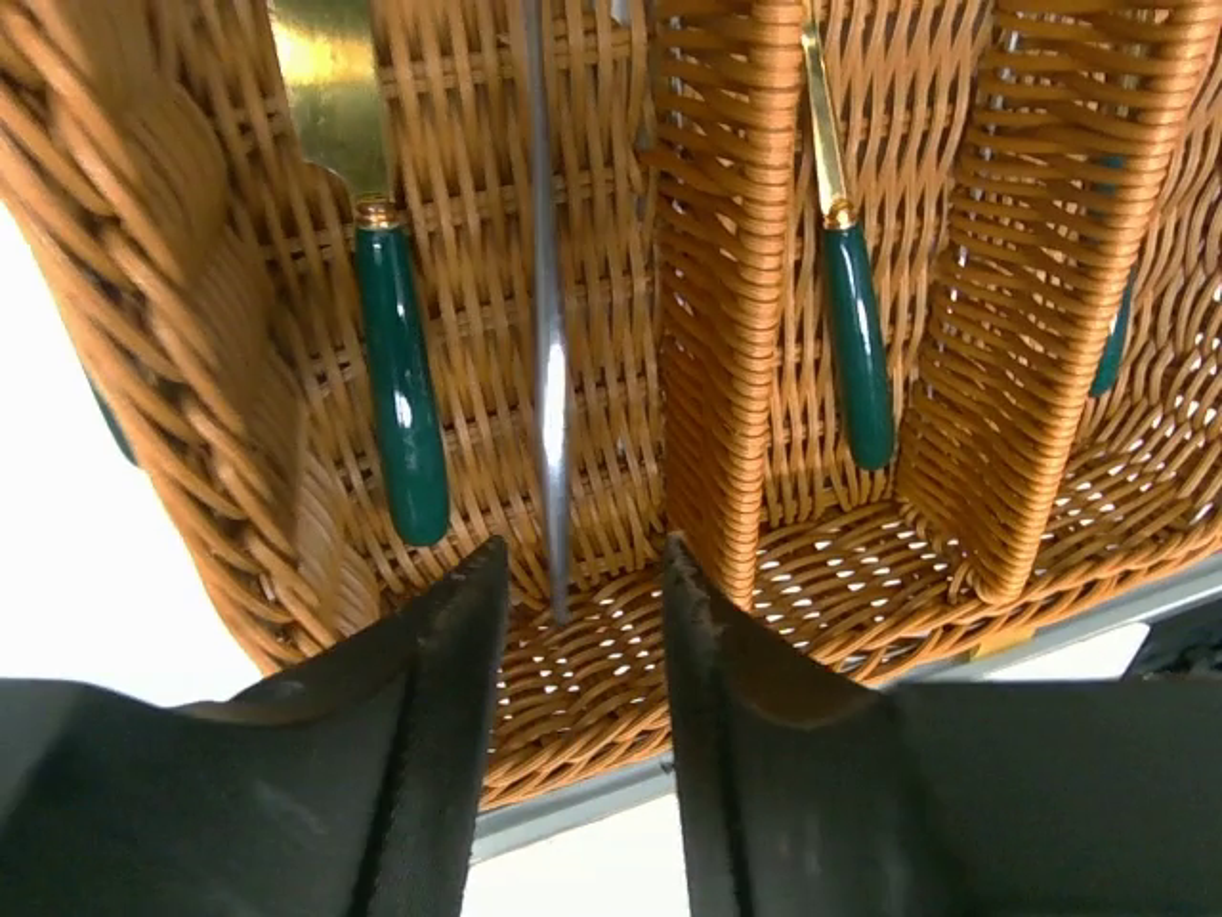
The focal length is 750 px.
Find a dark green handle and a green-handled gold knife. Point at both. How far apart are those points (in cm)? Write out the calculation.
Dark green handle: at (405, 405), depth ≈ 16.5 cm
Green-handled gold knife: at (325, 37), depth ≈ 13.0 cm
Difference across the image ≈ 6.2 cm
Depth difference = 16.5 − 13.0 = 3.5 cm
Distance = √(difference across the image² + depth difference²) = √(6.2² + 3.5²) = 7.1 cm
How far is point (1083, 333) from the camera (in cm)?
16.7
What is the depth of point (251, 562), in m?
0.131
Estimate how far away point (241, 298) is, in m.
0.132
